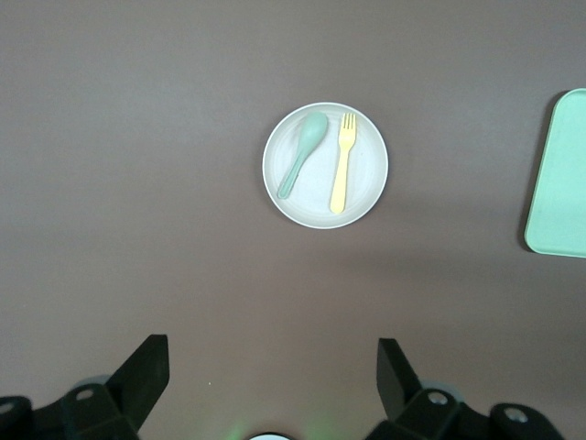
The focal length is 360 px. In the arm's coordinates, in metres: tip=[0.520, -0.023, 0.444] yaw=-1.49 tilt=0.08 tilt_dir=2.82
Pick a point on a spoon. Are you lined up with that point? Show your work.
Spoon: pixel (314, 127)
Where the gripper would land: (297, 221)
Offset right in the picture ~ 0.030 m
Offset up in the picture ~ 0.147 m
Picture right, in the arm's axes = (cos(yaw), sin(yaw)) = (cos(-1.49), sin(-1.49)) = (0.081, -0.997)
Picture up, in the arm's axes = (-sin(yaw), cos(yaw)) = (0.997, 0.081)
Move = offset right * picture right + offset up * picture up = 0.030 * (0.081, -0.997) + 0.147 * (0.997, 0.081) = (0.149, -0.018) m
New position = tip + move = (0.520, -0.023) + (0.149, -0.018) = (0.669, -0.041) m
Length of the move = sqrt(0.149**2 + (-0.018)**2) = 0.150 m
Lined up (within 0.02 m)? 0.150 >= 0.02, so no
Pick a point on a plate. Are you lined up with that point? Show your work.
Plate: pixel (306, 206)
Where the gripper would land: (297, 221)
Offset right in the picture ~ 0.015 m
Offset up in the picture ~ 0.022 m
Picture right, in the arm's axes = (cos(yaw), sin(yaw)) = (cos(-1.49), sin(-1.49)) = (0.081, -0.997)
Picture up, in the arm's axes = (-sin(yaw), cos(yaw)) = (0.997, 0.081)
Move = offset right * picture right + offset up * picture up = 0.015 * (0.081, -0.997) + 0.022 * (0.997, 0.081) = (0.023, -0.013) m
New position = tip + move = (0.520, -0.023) + (0.023, -0.013) = (0.543, -0.036) m
Length of the move = sqrt(0.023**2 + (-0.013)**2) = 0.026 m
Lined up (within 0.02 m)? 0.026 >= 0.02, so no
